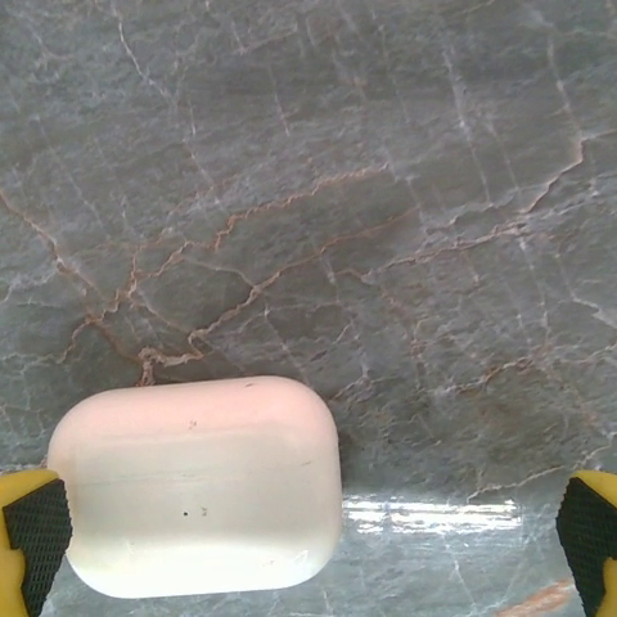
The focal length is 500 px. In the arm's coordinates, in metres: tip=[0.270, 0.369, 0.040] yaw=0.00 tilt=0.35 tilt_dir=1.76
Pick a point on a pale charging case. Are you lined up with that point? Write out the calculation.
Pale charging case: at (205, 485)
Going straight down, the gripper lands at: (314, 482)
Offset right in the picture ≈ -0.021 m
Offset up in the picture ≈ -0.001 m
Picture right, in the arm's axes = (cos(yaw), sin(yaw)) = (cos(0.00), sin(0.00)) = (1.000, 0.000)
Picture up, in the arm's axes = (-sin(yaw), cos(yaw)) = (0.000, 1.000)
Move = offset right × picture right + offset up × picture up = -0.021 × (1.000, 0.000) + (-0.001) × (0.000, 1.000) = (-0.021, -0.001) m
New position = tip + move = (0.270, 0.369) + (-0.021, -0.001) = (0.249, 0.368) m
Length of the move = √((-0.021)² + (-0.001)²) = 0.021 m
Lined up (within 0.02 m)? 0.021 ≥ 0.02, so no
